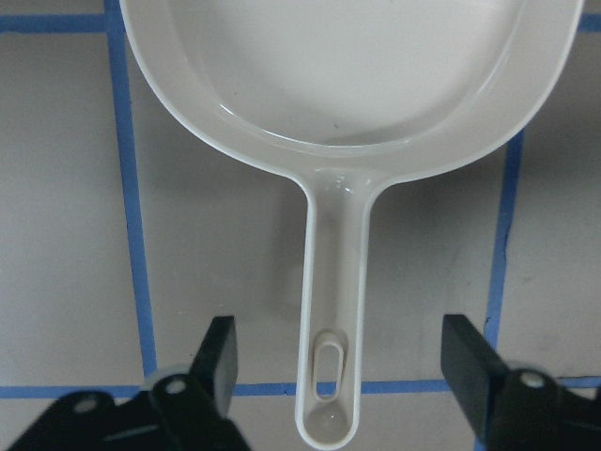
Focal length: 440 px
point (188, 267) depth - 29 centimeters
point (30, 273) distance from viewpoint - 28 centimeters
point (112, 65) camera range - 25 centimeters
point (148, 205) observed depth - 27 centimeters
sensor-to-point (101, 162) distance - 27 centimeters
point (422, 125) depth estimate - 26 centimeters
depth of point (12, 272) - 28 centimeters
